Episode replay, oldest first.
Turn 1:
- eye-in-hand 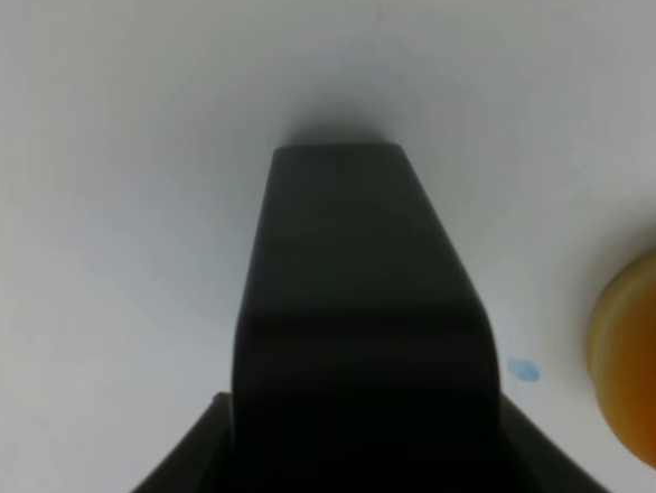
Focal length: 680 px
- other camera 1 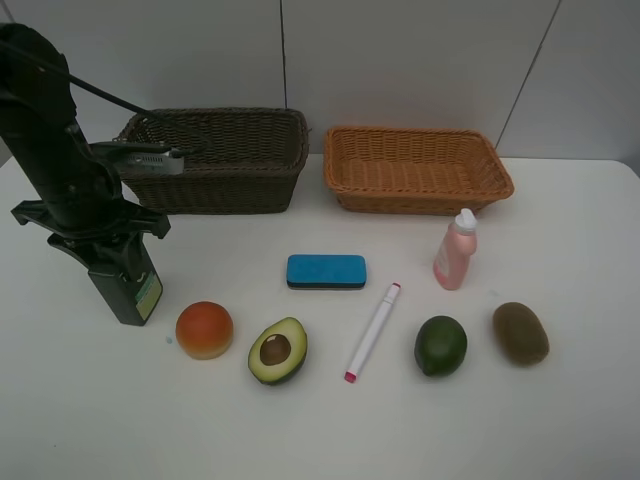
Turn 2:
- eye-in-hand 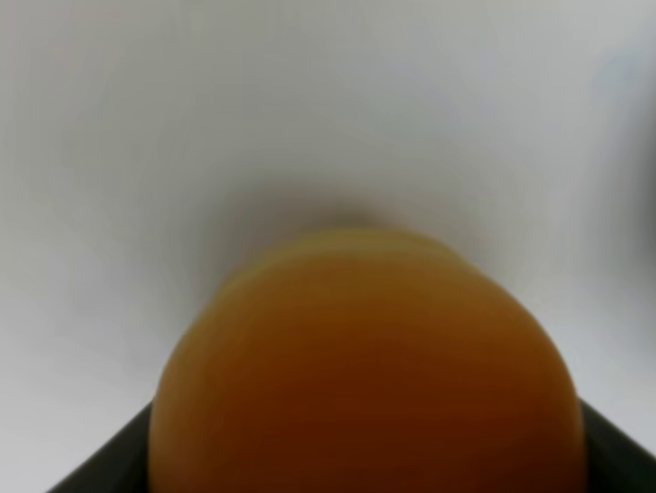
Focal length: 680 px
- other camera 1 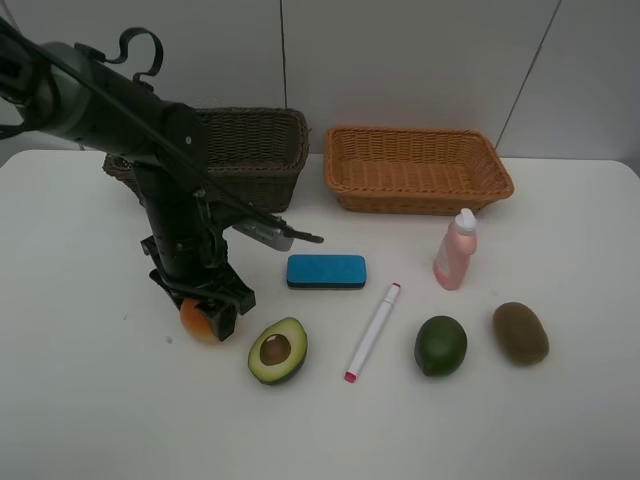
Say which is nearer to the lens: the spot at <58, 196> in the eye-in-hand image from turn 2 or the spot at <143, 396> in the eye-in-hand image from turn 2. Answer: The spot at <58, 196> in the eye-in-hand image from turn 2.
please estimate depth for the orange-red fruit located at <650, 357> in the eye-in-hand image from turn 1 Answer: 0.163 metres.
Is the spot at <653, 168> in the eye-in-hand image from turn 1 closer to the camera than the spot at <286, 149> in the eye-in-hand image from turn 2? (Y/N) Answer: N.
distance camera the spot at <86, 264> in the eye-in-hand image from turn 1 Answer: 0.190 metres.
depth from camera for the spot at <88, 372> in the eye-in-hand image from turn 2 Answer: 0.142 metres.
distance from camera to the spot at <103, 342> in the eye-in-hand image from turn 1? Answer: 0.199 metres.
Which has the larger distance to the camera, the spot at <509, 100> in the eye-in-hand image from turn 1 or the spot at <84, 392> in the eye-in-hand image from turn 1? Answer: The spot at <84, 392> in the eye-in-hand image from turn 1.
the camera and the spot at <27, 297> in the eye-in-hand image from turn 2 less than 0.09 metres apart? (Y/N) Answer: N.
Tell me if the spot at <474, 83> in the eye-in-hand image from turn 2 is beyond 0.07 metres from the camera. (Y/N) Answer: Y.
